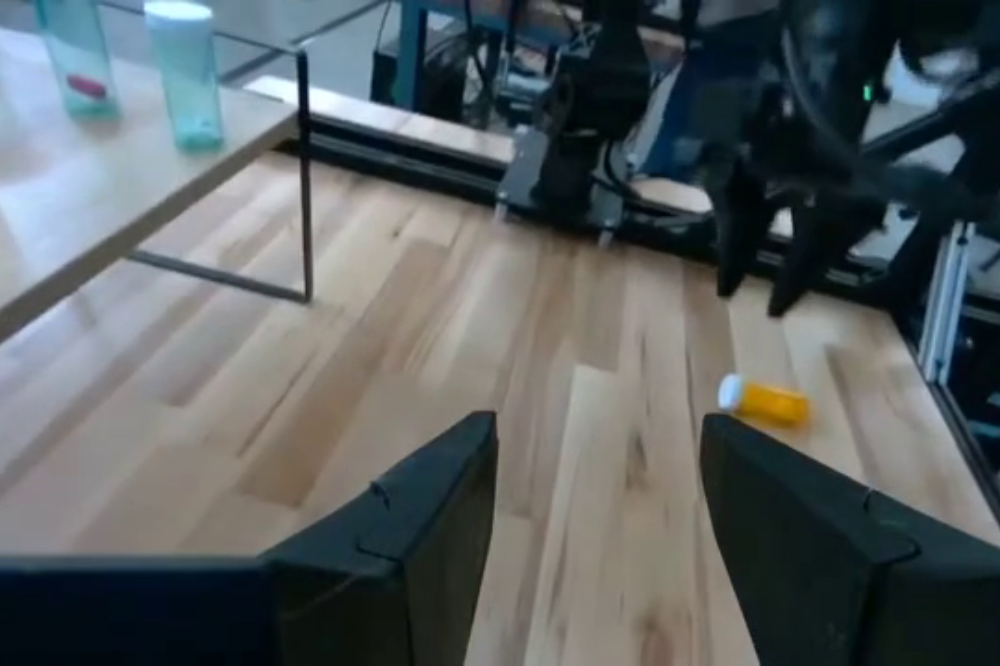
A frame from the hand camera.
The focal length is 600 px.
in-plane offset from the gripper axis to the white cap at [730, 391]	12 centimetres right, 13 centimetres down
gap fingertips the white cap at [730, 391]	35 centimetres
